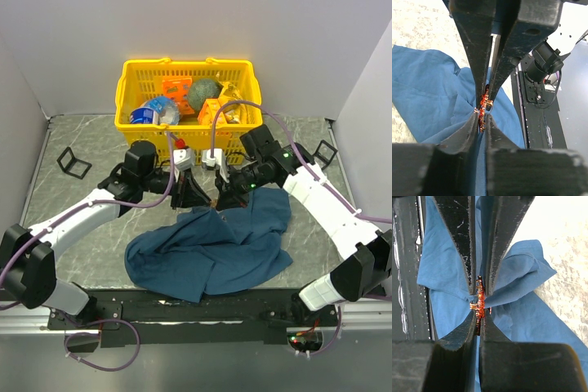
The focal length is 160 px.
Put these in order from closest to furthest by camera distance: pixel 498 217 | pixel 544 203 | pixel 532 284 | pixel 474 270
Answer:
pixel 498 217 → pixel 474 270 → pixel 532 284 → pixel 544 203

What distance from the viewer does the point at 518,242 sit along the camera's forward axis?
346mm

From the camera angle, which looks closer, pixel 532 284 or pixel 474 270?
pixel 474 270

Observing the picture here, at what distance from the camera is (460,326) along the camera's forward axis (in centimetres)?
9.9

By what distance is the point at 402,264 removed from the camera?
15.39 inches

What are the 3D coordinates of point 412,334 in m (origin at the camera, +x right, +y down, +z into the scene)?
(-0.195, 0.102, 0.397)

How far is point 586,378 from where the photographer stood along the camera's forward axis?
345 millimetres

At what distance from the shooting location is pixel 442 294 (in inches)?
14.85

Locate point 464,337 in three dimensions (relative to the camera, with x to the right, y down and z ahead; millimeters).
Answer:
(-13, 22, 83)

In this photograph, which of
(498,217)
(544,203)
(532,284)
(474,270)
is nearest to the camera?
(498,217)

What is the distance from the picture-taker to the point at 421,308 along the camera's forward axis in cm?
39.2

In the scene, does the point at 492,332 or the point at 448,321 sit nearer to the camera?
the point at 492,332

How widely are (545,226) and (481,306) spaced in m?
0.292

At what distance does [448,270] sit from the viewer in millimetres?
365

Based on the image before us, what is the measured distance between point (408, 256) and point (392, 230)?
0.260ft

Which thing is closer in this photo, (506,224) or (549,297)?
(506,224)

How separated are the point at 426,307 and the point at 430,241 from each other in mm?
157

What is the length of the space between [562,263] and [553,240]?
0.053 metres

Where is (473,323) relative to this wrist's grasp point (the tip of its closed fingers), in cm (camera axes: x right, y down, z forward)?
(-0.2, 0.2, -4.5)

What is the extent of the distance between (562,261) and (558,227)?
7.2 centimetres

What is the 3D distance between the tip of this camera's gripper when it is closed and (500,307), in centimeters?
17.6

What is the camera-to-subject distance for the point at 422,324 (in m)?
0.394

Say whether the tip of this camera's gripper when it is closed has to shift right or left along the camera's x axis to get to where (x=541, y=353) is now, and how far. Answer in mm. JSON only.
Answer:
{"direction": "right", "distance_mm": 20}

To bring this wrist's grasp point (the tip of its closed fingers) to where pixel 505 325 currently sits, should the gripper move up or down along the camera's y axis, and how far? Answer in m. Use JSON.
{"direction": "down", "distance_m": 0.047}

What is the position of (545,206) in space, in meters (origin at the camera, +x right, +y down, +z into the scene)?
(0.118, -0.186, 0.341)

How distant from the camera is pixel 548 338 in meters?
0.347

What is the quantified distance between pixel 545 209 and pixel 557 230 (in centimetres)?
5.3
